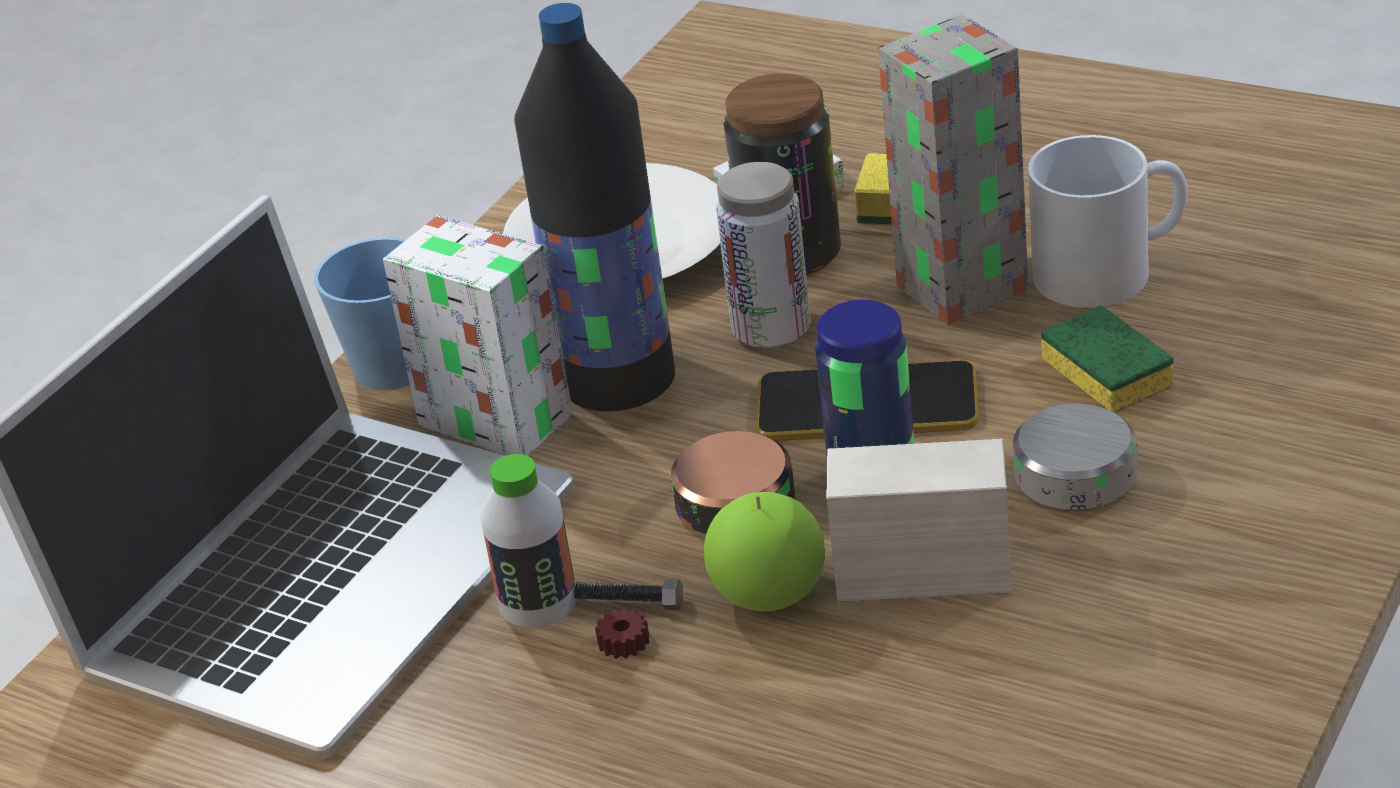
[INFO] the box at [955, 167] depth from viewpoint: 193 centimetres
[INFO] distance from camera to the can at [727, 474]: 183 centimetres
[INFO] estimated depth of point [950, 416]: 190 centimetres
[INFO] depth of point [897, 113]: 195 centimetres
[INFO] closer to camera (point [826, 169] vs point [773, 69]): Point [826, 169]
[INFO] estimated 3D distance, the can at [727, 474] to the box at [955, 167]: 30 centimetres
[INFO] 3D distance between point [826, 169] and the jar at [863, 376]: 32 centimetres
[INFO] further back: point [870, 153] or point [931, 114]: Point [870, 153]
